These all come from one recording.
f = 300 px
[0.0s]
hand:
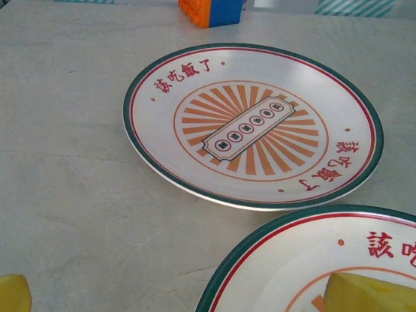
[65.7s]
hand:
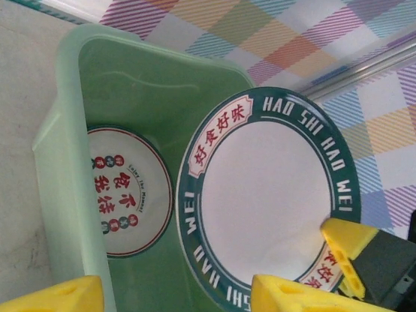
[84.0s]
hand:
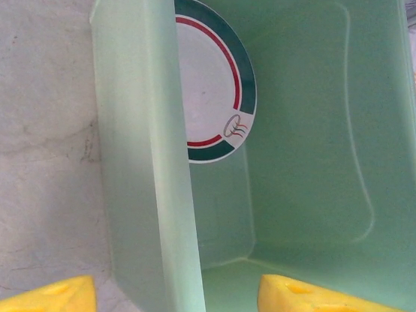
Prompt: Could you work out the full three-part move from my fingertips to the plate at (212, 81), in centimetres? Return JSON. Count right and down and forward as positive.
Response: {"right_cm": 4.5, "down_cm": -2.5, "forward_cm": 29.1}

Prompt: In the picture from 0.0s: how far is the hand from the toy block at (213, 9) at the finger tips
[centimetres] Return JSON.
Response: {"answer_cm": 31.4}

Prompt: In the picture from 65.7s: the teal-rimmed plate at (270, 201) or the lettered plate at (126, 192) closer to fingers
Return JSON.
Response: {"answer": "teal-rimmed plate"}

